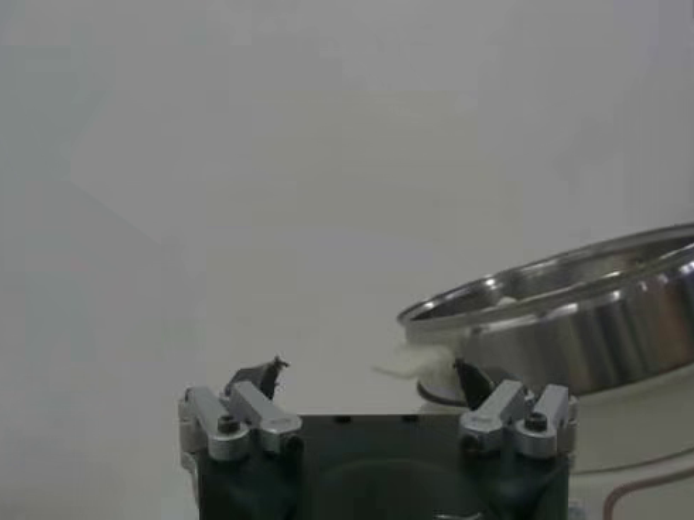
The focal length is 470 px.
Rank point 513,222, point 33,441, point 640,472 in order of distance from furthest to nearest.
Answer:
1. point 513,222
2. point 33,441
3. point 640,472

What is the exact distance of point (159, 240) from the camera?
0.68 metres

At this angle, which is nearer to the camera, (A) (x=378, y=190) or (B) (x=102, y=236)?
(B) (x=102, y=236)

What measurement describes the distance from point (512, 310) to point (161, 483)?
59.9 cm

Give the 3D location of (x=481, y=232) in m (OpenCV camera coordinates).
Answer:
(0.227, -0.047, 0.788)

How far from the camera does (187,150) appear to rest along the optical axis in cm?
69.5

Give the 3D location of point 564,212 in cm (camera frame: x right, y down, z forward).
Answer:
(38.6, -8.4, 82.4)

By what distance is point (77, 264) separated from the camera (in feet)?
2.17

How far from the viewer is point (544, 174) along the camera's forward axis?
32.30 inches

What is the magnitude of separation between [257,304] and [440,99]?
1.487 feet

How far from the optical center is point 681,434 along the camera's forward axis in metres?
0.30

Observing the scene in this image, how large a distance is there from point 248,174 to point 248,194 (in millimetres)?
30

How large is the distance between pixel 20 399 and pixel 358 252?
1.737 ft

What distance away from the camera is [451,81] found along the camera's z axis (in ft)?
2.59

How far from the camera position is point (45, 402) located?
649mm

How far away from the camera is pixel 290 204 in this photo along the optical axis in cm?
72.5

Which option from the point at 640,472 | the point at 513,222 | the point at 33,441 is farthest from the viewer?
the point at 513,222

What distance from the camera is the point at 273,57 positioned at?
72.6cm

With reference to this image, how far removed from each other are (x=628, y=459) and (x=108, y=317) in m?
0.65

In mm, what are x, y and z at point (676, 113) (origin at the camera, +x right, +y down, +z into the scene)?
(634, -282, 892)

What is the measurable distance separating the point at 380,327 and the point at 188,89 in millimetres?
469

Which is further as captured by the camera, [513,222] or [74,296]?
[513,222]

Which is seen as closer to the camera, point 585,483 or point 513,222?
point 585,483
